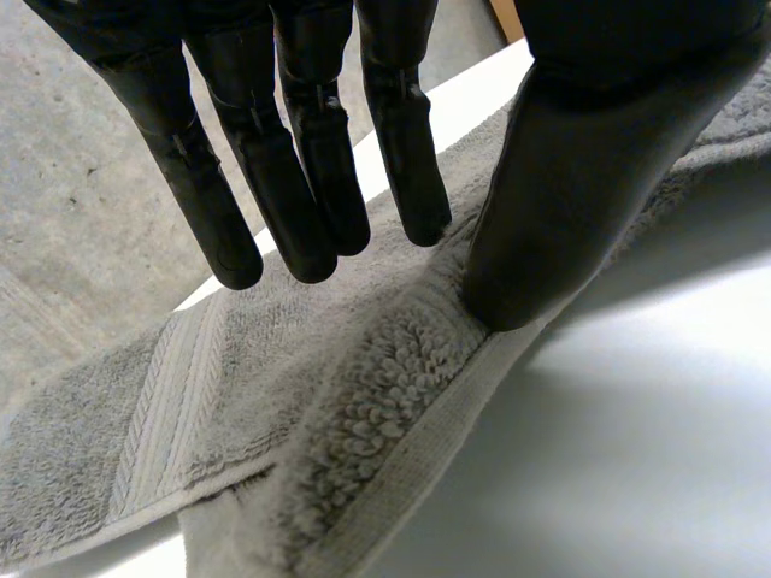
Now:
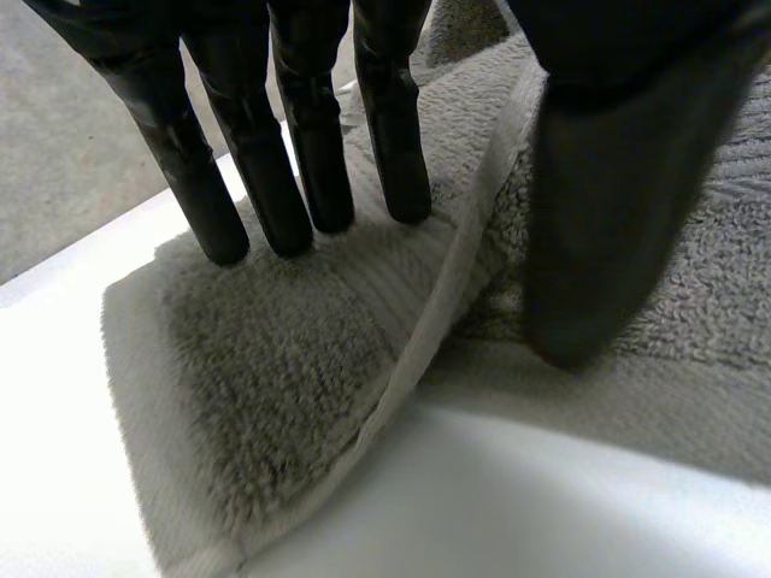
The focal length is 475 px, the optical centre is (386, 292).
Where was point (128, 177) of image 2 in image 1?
[15, 405]
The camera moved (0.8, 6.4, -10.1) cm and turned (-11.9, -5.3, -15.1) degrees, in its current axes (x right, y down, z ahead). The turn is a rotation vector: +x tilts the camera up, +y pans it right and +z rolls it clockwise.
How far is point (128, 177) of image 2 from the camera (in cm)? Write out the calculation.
Match in image 1: (15, 405)
Lens distortion: small
Without the rotation = (15, 405) rotated by (11.9, 5.3, 15.1) degrees = (80, 214)
Shift in x = 80 - 128 = -48 px
Pixels from centre = 80 - 386 = -306 px
Depth = (focal length · move right - pixels from centre · move ahead) / shift = (475 · 0.8 - (-306) · (-10.1)) / (-48) = (380 - 3090.6) / (-48) = -2710.6 / (-48) = 56.5 cm
